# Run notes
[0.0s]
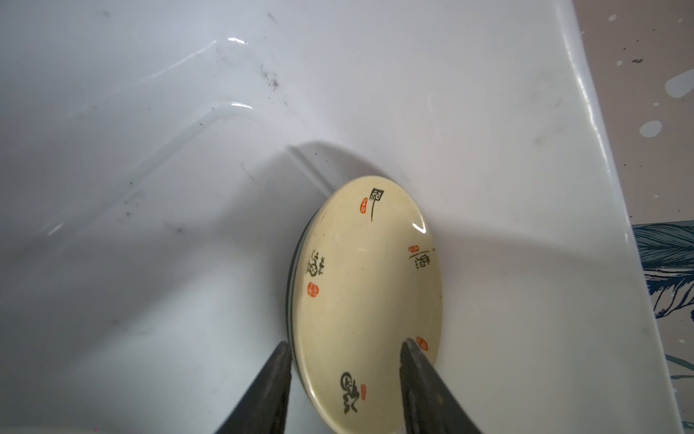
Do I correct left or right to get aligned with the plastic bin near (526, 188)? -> right
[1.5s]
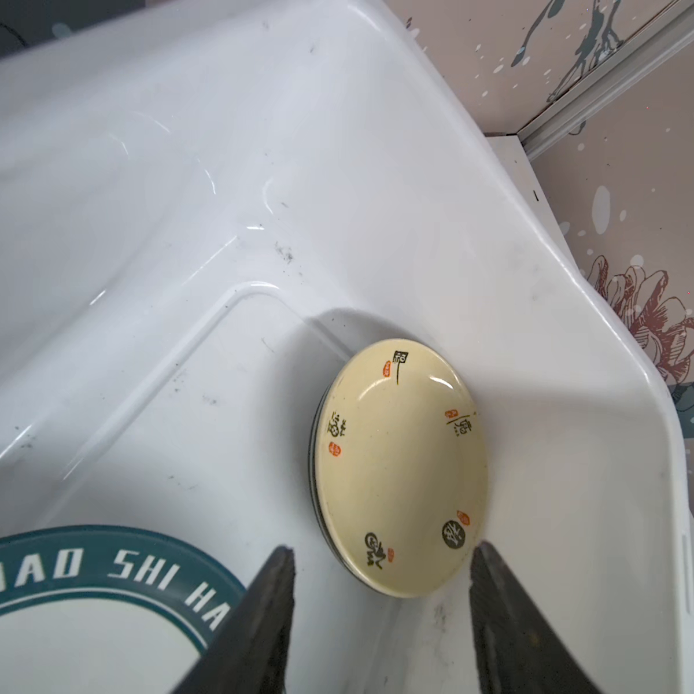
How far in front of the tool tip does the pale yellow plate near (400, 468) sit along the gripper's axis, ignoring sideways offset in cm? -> 14.7
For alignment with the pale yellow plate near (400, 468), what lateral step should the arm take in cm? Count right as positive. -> +1.6
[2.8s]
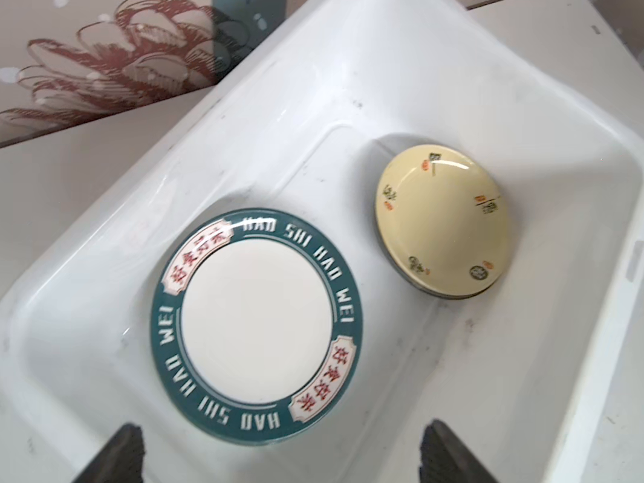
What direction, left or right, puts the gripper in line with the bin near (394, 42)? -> right
